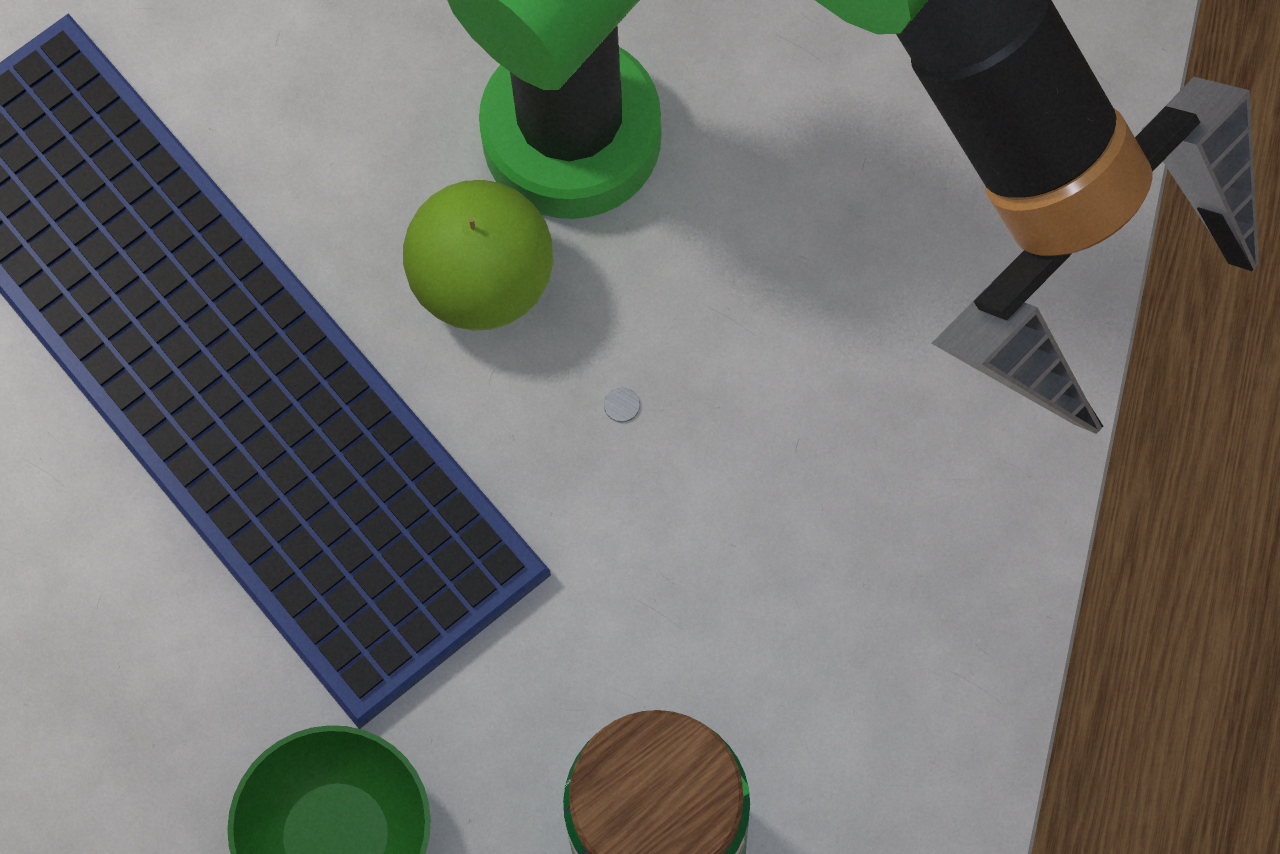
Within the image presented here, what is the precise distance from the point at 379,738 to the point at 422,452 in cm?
16.1

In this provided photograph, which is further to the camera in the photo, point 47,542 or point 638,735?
point 47,542

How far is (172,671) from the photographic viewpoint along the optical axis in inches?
58.26

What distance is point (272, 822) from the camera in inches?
56.85

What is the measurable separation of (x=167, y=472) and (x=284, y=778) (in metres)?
0.181

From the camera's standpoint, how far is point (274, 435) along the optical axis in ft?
4.946

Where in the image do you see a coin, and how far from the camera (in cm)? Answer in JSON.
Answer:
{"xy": [621, 405], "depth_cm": 152.2}

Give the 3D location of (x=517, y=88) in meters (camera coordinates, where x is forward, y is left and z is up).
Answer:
(1.483, 0.065, 0.180)

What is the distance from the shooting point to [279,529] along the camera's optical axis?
1.487 meters

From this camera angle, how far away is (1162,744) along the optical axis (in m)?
2.279

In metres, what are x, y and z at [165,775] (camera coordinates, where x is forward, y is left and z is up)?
(1.461, 0.248, -0.182)

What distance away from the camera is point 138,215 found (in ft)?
5.092

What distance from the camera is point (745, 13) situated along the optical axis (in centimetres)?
160.2

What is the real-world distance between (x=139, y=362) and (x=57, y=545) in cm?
10.8

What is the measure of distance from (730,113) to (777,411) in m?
0.181

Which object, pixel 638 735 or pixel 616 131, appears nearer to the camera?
pixel 638 735

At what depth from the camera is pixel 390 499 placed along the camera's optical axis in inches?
58.83

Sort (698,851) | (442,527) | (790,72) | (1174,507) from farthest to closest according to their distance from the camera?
(1174,507)
(790,72)
(442,527)
(698,851)
